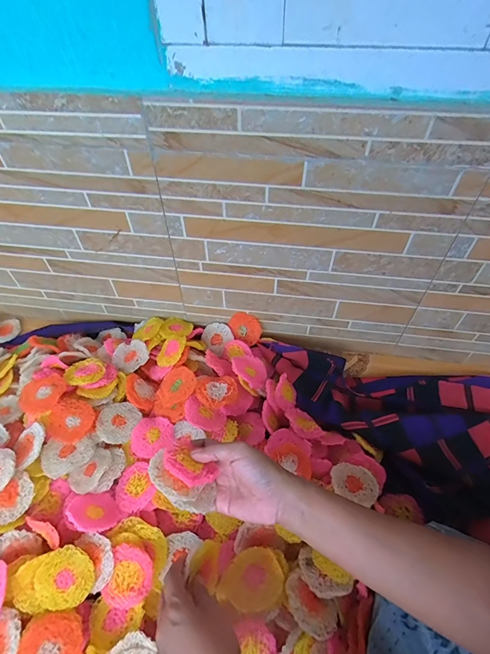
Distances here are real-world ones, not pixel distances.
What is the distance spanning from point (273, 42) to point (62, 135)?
267 millimetres

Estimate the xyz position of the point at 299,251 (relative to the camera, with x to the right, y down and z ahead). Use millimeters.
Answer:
(79, -110, 521)

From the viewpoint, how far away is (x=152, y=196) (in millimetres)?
486

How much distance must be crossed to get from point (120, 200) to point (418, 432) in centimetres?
56.2

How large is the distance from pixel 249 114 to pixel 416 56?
166 millimetres

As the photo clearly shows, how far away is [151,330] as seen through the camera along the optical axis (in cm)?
64.5

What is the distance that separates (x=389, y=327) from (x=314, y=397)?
0.590ft

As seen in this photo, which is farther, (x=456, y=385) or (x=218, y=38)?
(x=456, y=385)

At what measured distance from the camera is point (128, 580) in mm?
434

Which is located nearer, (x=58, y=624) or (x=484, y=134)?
(x=484, y=134)

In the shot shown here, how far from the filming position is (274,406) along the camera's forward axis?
0.559 meters

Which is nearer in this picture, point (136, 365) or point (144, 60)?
point (144, 60)

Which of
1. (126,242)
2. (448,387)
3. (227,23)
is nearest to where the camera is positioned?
(227,23)

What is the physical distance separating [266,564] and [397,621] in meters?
0.145

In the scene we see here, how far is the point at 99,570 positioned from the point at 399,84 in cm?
63.5

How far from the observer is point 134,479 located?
49.5cm

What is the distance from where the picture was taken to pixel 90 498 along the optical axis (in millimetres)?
479

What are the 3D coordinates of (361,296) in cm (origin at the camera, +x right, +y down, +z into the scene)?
(18.5, -4.9, 56.7)

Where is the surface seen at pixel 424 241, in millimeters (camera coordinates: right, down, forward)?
(237, -113, 472)

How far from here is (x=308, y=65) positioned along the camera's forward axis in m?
0.364

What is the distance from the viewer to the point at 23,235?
1.889 ft

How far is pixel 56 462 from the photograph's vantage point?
1.599 feet

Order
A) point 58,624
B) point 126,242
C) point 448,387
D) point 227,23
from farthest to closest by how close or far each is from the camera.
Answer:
point 448,387 > point 126,242 > point 58,624 > point 227,23
